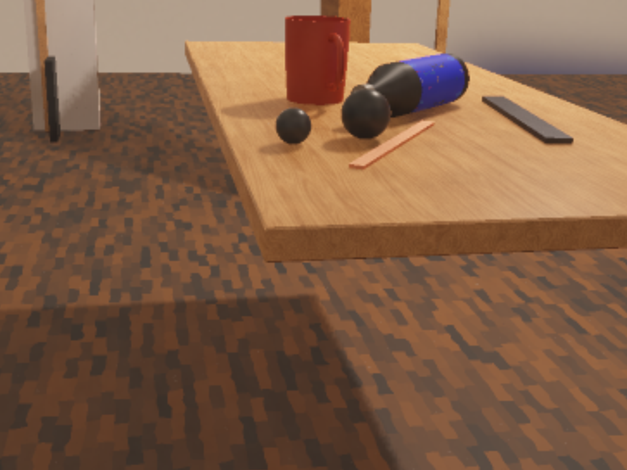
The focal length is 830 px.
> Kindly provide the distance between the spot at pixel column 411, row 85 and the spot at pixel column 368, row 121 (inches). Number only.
5.9
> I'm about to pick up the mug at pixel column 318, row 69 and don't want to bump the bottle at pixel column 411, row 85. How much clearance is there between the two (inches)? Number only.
1.4
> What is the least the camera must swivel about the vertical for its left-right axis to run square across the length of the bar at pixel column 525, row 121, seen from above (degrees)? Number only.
5
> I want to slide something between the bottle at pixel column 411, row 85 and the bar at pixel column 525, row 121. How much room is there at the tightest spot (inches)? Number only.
1.4
